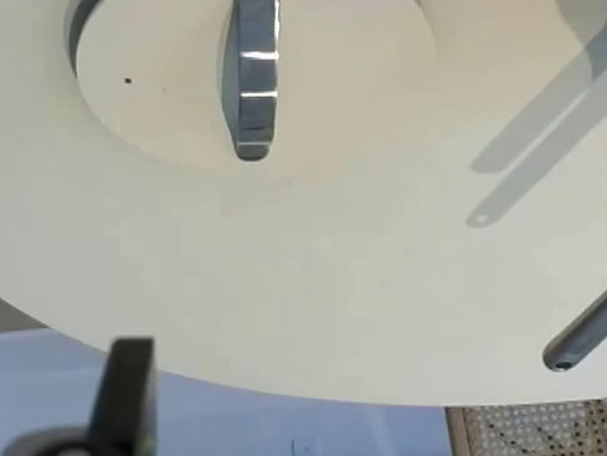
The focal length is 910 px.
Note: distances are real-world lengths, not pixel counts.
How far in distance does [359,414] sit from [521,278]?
173.3 centimetres

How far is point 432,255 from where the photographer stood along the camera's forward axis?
770mm

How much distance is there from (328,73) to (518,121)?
151 millimetres

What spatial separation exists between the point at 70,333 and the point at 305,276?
24.4 cm

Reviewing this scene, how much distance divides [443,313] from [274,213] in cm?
25.8

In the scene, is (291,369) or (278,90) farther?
(291,369)

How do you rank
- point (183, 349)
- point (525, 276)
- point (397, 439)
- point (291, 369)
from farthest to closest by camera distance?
point (397, 439)
point (291, 369)
point (183, 349)
point (525, 276)

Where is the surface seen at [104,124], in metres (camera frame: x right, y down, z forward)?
(-0.127, -0.066, 0.575)

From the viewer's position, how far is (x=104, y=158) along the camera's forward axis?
23.96 inches

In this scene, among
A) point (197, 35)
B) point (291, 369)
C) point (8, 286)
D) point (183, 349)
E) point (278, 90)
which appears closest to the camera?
point (197, 35)

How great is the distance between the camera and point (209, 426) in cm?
251.2

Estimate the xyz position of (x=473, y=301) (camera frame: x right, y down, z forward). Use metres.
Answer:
(0.156, 0.068, 0.857)

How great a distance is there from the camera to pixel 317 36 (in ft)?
1.627

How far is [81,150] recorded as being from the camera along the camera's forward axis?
59.8 cm

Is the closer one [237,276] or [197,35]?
[197,35]

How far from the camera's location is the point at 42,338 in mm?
2691

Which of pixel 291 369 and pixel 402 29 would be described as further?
pixel 291 369

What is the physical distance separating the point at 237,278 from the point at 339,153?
220mm

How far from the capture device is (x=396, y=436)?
2.452m

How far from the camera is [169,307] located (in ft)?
2.704

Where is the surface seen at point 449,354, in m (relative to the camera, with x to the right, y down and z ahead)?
(0.152, 0.133, 0.967)

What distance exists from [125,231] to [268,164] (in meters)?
0.152

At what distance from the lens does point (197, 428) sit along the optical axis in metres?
2.514
